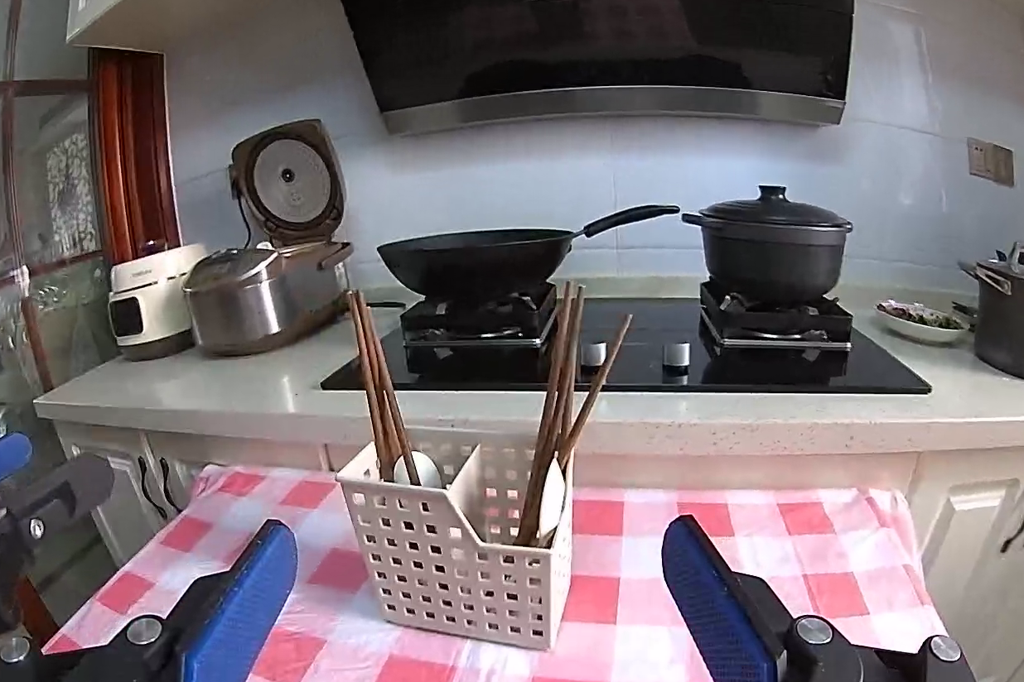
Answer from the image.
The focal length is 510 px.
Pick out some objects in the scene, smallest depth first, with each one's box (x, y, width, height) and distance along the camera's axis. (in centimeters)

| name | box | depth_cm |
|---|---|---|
| white spoon | [537, 459, 30, 83] | 32.1 |
| white spoon | [393, 451, 51, 38] | 38.4 |
| black cooking pot | [682, 185, 171, 120] | 57.5 |
| black gas stove | [321, 283, 610, 112] | 67.8 |
| black frying pan | [378, 204, 302, 97] | 68.0 |
| silver rice cooker | [183, 242, 169, 114] | 82.6 |
| white kitchen appliance | [109, 244, 100, 116] | 90.0 |

